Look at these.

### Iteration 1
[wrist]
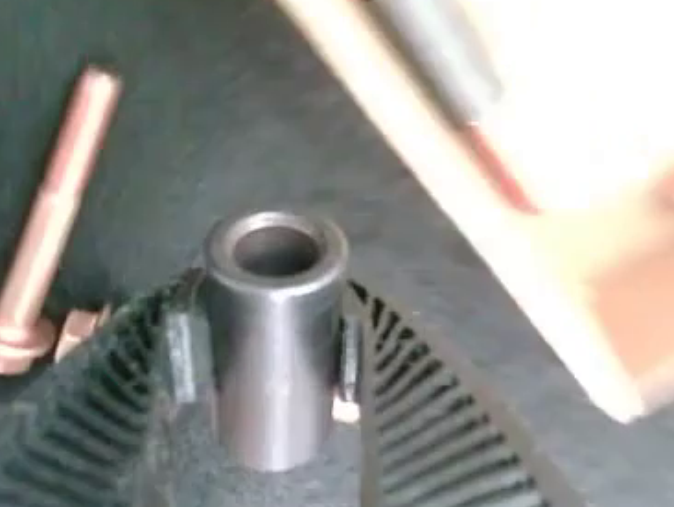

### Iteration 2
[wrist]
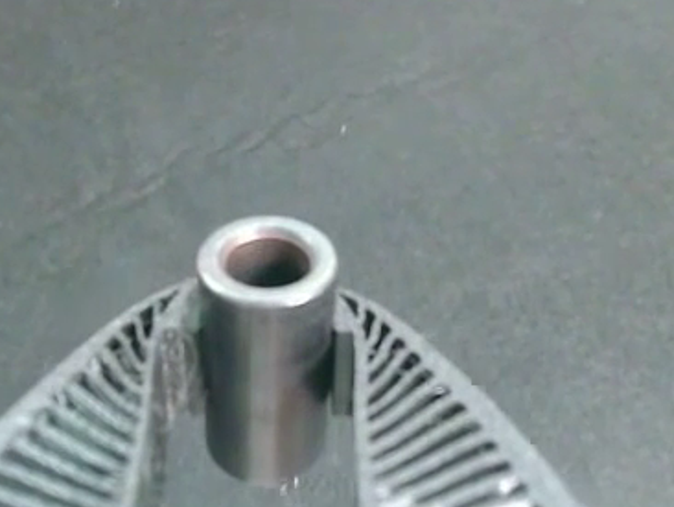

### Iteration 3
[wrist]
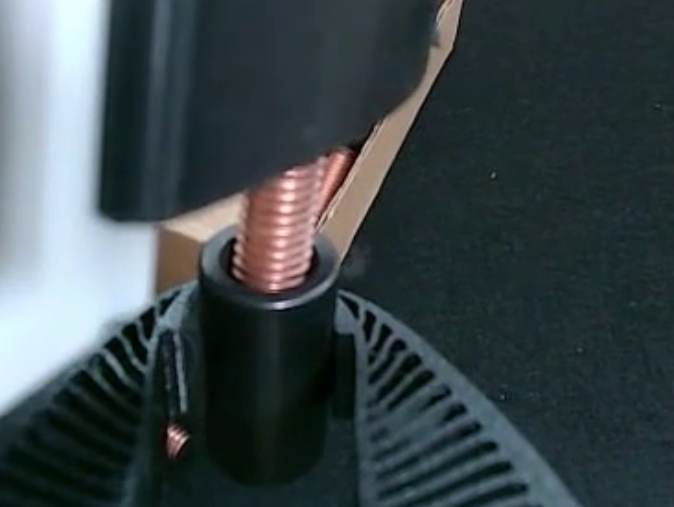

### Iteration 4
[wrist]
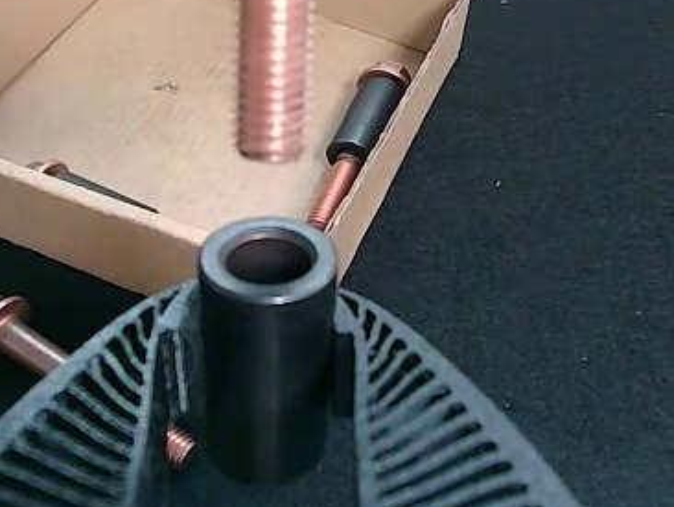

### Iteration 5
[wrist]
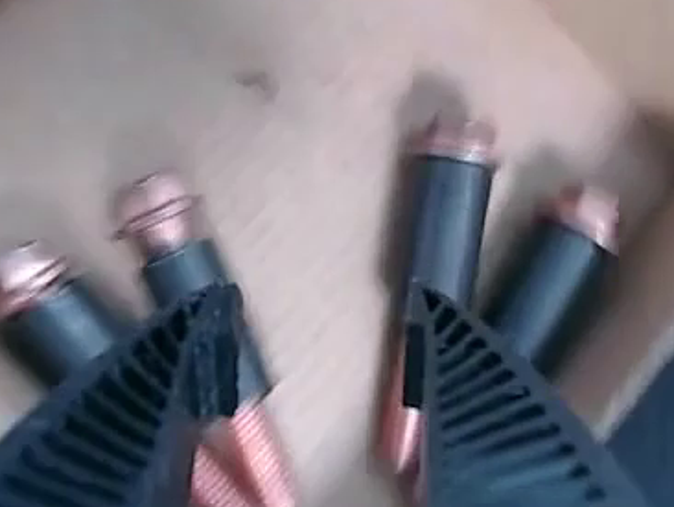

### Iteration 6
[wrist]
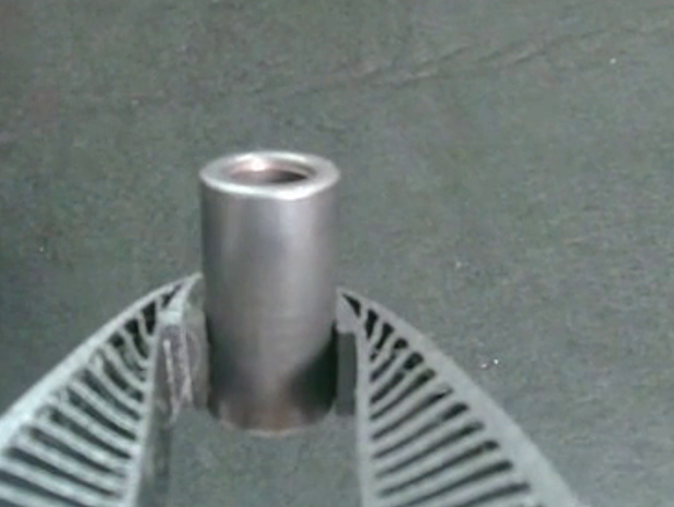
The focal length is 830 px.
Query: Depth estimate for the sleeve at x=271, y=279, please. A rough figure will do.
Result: 5 in
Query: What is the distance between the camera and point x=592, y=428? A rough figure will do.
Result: 11 in
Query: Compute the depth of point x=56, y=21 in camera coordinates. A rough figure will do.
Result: 12 in
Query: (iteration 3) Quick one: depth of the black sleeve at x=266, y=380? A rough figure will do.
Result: 5 in
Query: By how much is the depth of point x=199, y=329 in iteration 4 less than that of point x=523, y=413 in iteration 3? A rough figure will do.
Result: 5 in
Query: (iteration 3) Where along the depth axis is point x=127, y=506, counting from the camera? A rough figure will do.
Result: 4 in
